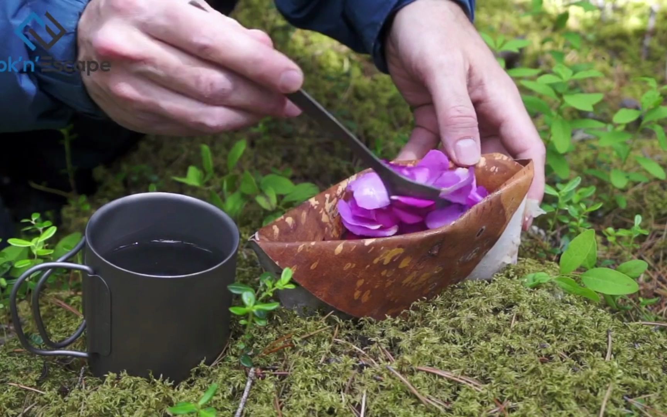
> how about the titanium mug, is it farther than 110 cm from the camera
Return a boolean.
False
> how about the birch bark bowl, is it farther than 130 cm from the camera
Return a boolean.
False
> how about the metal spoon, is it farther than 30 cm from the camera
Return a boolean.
True
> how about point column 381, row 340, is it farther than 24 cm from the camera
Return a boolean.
True
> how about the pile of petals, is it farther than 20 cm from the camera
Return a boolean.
True
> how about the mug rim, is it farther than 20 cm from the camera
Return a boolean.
True
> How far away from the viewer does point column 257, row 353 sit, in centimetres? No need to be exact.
Depth: 54 cm.
